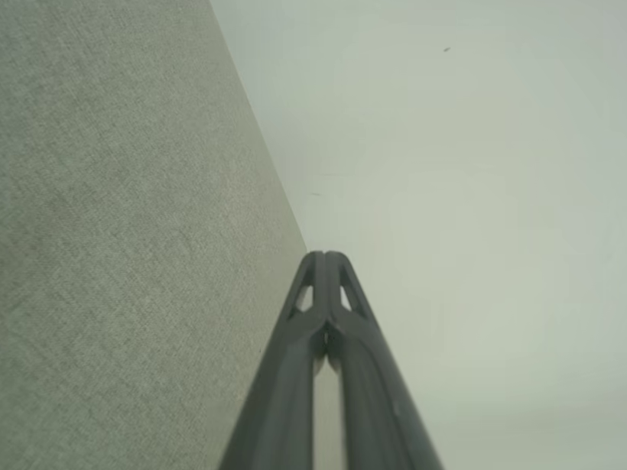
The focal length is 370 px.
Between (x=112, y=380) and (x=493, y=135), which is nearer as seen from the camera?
(x=112, y=380)

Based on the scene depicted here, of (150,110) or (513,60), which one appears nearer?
(150,110)

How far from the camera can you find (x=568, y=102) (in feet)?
1.87

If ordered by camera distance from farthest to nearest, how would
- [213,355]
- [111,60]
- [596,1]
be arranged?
1. [596,1]
2. [213,355]
3. [111,60]

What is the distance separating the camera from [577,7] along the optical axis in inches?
19.75

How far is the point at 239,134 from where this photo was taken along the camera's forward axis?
15.18 inches

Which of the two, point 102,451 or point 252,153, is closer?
point 102,451

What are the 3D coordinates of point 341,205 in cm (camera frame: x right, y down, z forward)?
(5.3, -5.5, 68.7)

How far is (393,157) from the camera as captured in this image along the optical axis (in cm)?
63.6

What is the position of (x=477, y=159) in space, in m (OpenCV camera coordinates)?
(0.279, -0.129, 0.631)

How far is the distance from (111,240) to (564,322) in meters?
0.93

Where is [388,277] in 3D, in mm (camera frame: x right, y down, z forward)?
(159, 89, 770)

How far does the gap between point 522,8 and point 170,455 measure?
2.146ft

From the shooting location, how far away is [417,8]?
0.52 meters

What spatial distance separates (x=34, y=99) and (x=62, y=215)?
5.1cm

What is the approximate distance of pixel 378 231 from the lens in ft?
2.34

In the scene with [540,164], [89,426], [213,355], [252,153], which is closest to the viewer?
[89,426]

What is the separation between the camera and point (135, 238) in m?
0.19

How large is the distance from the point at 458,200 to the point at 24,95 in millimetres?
649

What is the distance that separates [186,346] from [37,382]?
8.8 cm

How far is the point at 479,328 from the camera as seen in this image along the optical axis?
0.83 meters

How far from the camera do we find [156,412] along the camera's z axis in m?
0.18

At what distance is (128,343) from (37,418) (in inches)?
1.99
